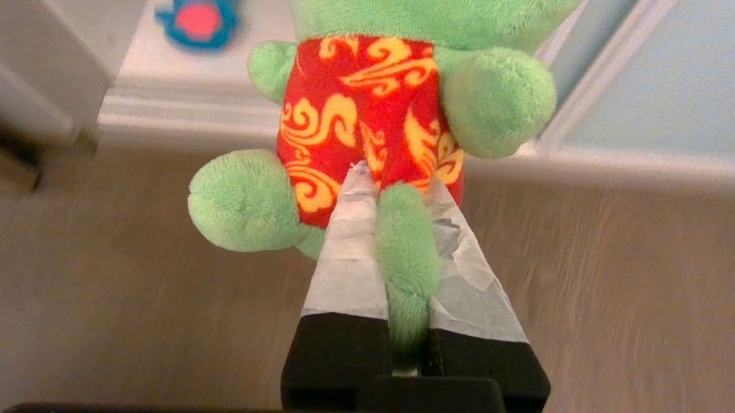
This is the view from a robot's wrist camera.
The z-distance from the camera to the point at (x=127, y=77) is seventy-eight centimetres.
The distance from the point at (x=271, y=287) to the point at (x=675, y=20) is sixty-seven centimetres.
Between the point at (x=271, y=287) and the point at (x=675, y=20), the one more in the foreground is the point at (x=675, y=20).
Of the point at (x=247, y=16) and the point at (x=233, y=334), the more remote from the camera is the point at (x=247, y=16).
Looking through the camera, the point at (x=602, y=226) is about seventy-six centimetres away.
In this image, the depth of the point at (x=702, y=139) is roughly sixty-five centimetres.
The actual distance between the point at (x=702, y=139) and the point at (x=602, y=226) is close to twenty centimetres.
